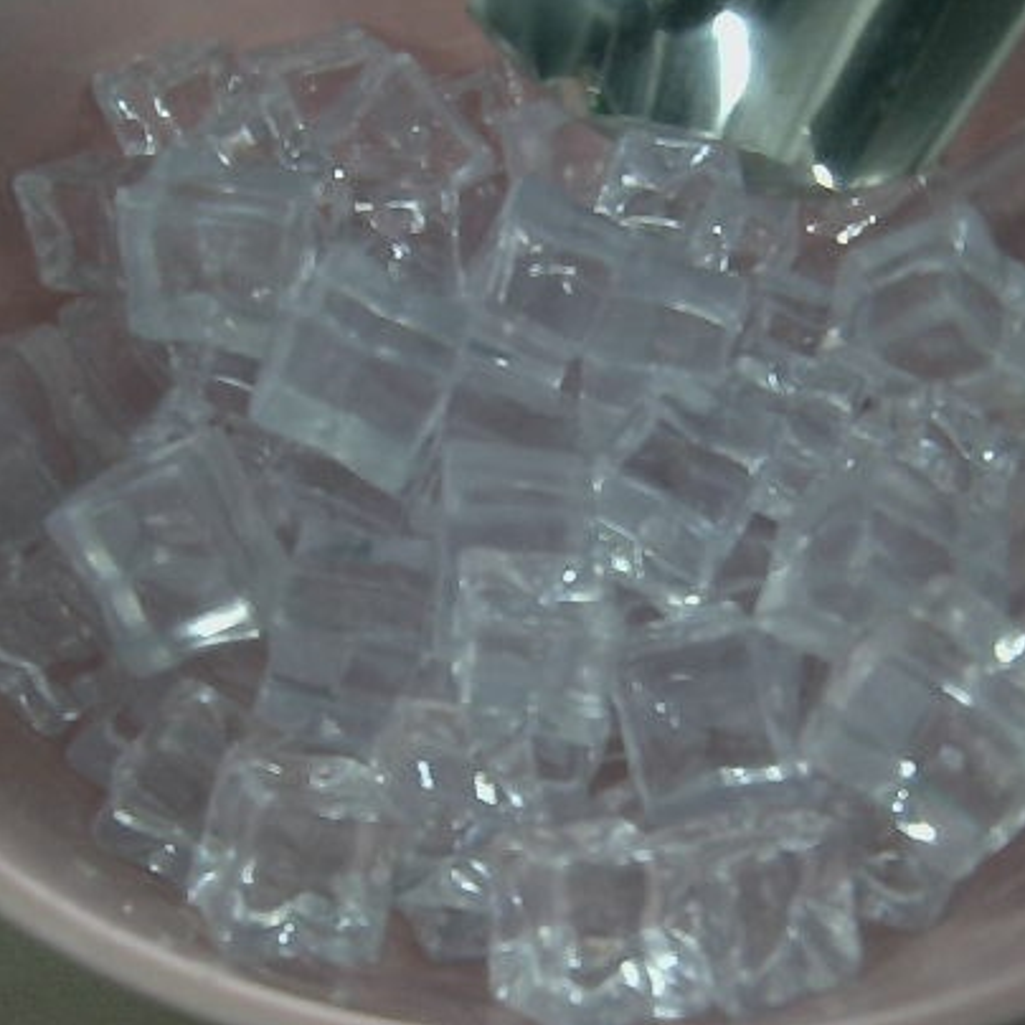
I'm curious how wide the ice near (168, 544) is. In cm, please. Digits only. 2.4
